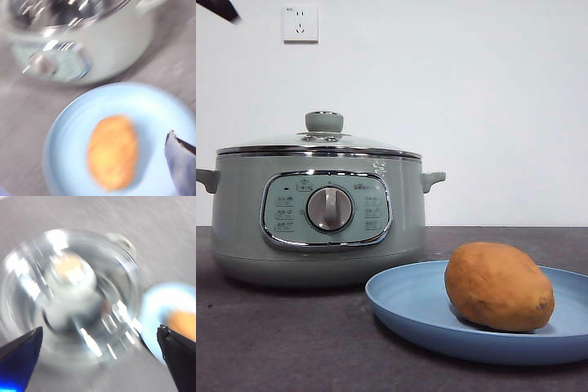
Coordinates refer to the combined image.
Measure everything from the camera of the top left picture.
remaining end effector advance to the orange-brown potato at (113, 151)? 14.7 centimetres
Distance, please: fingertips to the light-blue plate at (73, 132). 26.7 centimetres
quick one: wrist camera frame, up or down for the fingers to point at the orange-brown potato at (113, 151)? Down
